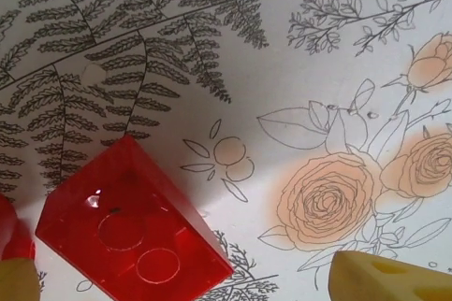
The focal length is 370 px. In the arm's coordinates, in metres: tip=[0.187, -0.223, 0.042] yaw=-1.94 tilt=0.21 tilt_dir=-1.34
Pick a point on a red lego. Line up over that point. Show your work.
Red lego: pixel (130, 229)
Where the gripper would land: (176, 249)
Gap right in the picture ≈ -0.012 m
Gap up in the picture ≈ 0.007 m
Picture right, in the arm's axes = (cos(yaw), sin(yaw)) = (cos(-1.94), sin(-1.94)) = (-0.361, -0.933)
Picture up, in the arm's axes = (-sin(yaw), cos(yaw)) = (0.933, -0.361)
Move = gap right * picture right + gap up * picture up = -0.012 * (-0.361, -0.933) + 0.007 * (0.933, -0.361) = (0.011, 0.009) m
New position = tip + move = (0.187, -0.223) + (0.011, 0.009) = (0.198, -0.214) m
Length of the move = sqrt(0.011^2 + 0.009^2) = 0.014 m
Lined up before the move (within 0.02 m)? 0.014 < 0.02, so yes
